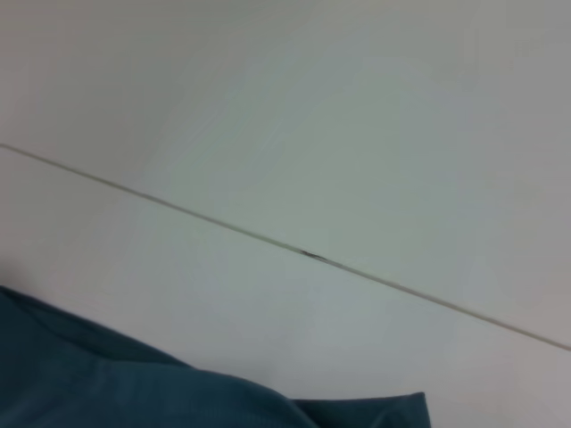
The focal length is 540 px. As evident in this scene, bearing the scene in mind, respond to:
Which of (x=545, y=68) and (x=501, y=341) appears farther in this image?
(x=545, y=68)

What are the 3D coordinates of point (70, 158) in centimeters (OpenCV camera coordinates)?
(-15.4, -4.1, 38.1)

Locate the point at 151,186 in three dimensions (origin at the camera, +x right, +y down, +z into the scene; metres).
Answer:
(-0.096, -0.021, 0.374)

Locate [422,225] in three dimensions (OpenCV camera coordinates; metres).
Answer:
(0.093, 0.006, 0.380)

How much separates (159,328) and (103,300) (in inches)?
1.47

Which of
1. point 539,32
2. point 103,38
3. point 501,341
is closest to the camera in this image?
point 501,341

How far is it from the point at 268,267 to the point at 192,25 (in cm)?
28.1

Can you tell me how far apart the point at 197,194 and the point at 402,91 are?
0.22 metres

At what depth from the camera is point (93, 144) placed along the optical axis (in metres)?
0.39

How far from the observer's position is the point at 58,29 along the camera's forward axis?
476mm

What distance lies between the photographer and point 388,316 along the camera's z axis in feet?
1.08

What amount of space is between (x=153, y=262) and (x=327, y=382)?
128 millimetres

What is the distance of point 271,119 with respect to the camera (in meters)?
0.44

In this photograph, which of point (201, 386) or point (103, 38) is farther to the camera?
point (103, 38)

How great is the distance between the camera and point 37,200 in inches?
13.88

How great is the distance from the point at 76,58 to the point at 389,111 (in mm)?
266

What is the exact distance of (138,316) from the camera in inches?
12.20

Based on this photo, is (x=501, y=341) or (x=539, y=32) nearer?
(x=501, y=341)

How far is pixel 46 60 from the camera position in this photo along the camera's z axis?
0.45 m

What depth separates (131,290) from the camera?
32.0cm

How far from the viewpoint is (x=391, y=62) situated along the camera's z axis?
0.51m

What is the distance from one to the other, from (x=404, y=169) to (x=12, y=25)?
0.36 metres

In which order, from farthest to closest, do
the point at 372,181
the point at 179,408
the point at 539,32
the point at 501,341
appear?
the point at 539,32
the point at 372,181
the point at 501,341
the point at 179,408
